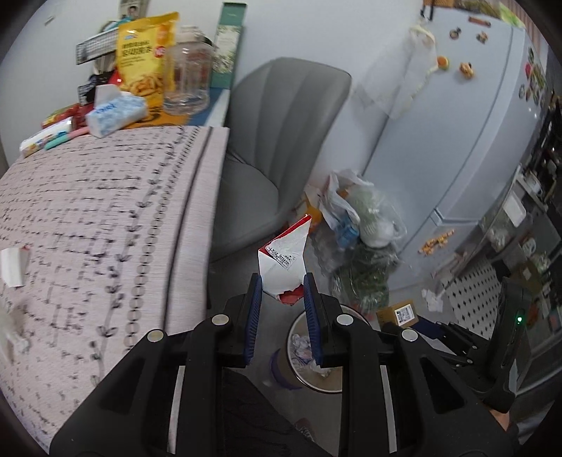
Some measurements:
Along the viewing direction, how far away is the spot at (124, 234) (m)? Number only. 0.190
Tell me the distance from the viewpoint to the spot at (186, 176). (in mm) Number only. 275
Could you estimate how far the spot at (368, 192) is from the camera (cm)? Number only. 85.6
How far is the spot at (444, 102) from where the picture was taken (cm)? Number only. 52.6
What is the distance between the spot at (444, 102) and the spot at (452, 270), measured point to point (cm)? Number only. 114.2
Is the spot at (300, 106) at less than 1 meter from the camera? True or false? true
